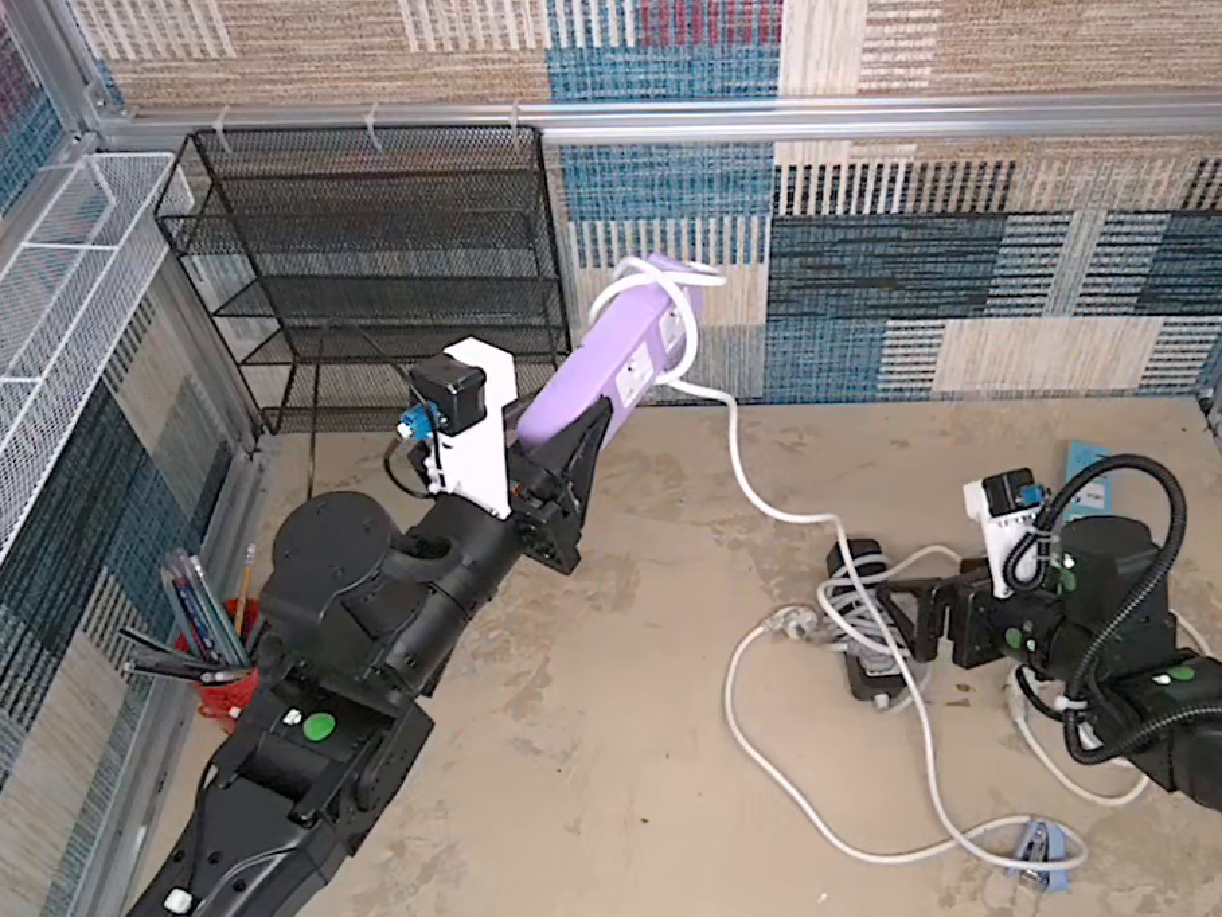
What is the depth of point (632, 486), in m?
1.168
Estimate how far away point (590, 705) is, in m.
0.987
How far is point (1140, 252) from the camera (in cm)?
111.4
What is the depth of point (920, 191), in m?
1.054
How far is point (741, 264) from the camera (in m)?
1.119
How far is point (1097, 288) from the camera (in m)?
1.152
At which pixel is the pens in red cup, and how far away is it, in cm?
(210, 632), 91.4 cm
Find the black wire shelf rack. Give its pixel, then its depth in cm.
(312, 246), 108.4 cm
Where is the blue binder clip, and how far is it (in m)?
(1041, 853), 0.870 m
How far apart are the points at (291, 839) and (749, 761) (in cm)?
52.1
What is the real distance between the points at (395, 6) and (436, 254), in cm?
27.2
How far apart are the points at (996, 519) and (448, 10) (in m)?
0.636
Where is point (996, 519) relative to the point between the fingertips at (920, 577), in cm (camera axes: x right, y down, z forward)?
3.6, -5.0, -9.8
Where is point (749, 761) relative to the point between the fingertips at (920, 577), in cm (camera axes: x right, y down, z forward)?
-14.2, 17.2, 6.5
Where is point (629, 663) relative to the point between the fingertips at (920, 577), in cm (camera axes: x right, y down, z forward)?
-25.7, 9.7, 15.7
